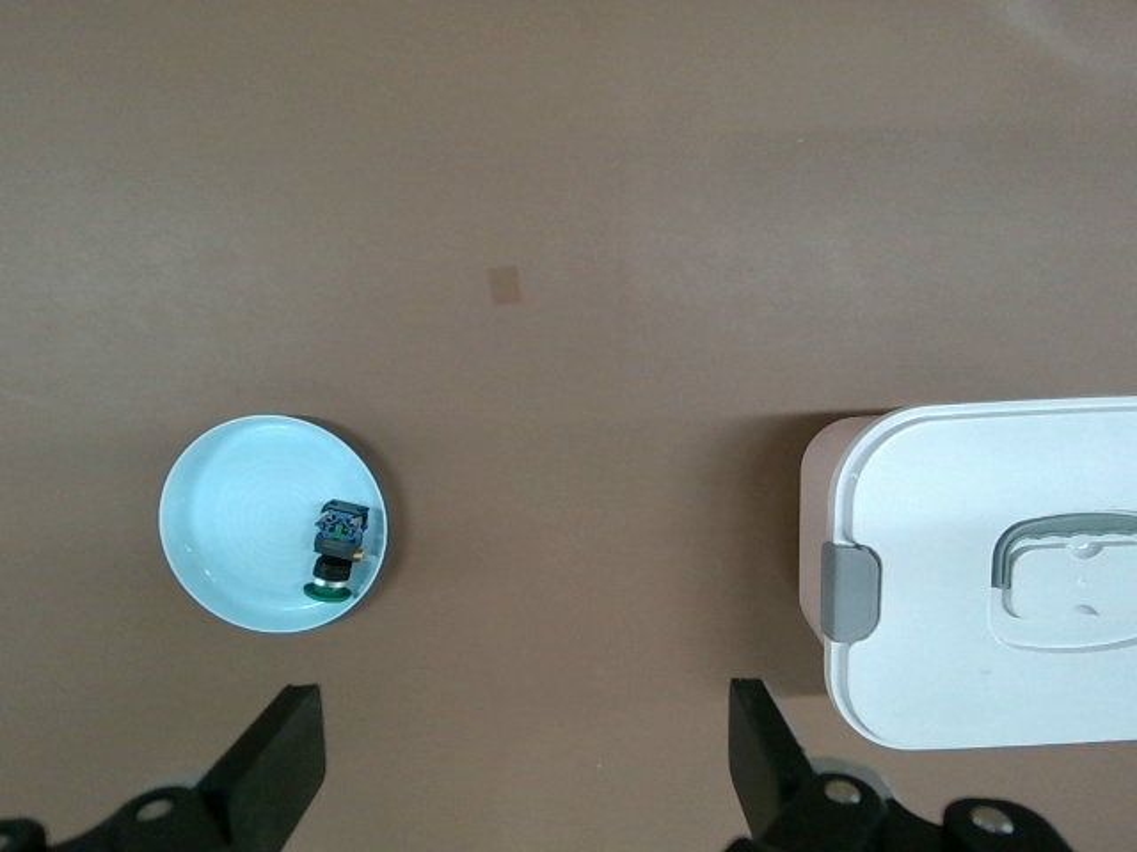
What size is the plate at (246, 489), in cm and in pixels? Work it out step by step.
Physical span ≈ 18.2 cm
Edge pixels: (160, 524), (386, 524)
Span in pixels = 386 - 160 = 226 px
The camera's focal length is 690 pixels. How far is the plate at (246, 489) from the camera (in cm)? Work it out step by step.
Depth = focal length * physical span / span in pixels = 690 * 18.2 / 226 = 55.6 cm
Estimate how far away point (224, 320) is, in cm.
55.1
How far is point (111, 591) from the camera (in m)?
0.580
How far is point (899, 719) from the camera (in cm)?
45.3
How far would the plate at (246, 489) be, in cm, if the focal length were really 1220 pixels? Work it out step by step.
Depth = focal length * physical span / span in pixels = 1220 * 18.2 / 226 = 98.2 cm
